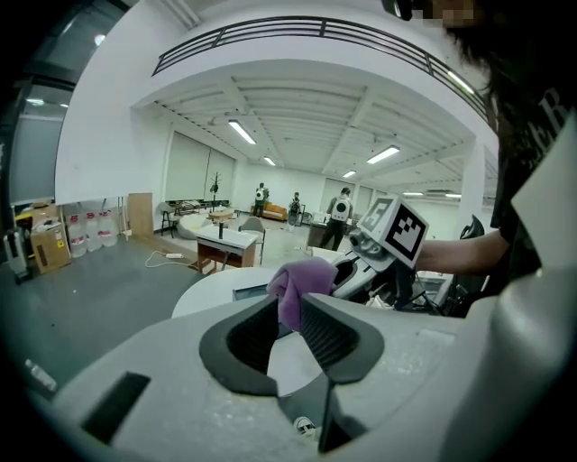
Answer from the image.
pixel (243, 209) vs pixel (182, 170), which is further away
Pixel (243, 209) is farther.
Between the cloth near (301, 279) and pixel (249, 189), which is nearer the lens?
The cloth near (301, 279), I think.
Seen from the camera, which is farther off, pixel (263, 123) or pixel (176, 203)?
Pixel (176, 203) is more distant.
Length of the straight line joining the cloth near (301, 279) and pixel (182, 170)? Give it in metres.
They're about 4.58 m apart.
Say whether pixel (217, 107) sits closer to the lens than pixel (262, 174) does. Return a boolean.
True
